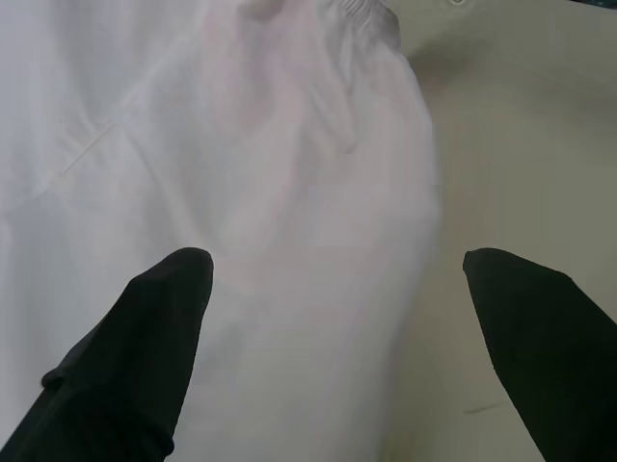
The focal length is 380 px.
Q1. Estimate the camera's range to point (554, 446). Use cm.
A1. roughly 6.7 cm

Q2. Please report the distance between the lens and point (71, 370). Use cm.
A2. roughly 6.0 cm

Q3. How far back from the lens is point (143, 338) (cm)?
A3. roughly 6.4 cm

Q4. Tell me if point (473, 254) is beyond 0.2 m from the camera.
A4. no

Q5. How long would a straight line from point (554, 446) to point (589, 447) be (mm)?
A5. roughly 9 mm

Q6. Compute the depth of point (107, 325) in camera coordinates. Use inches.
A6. roughly 2.6 in

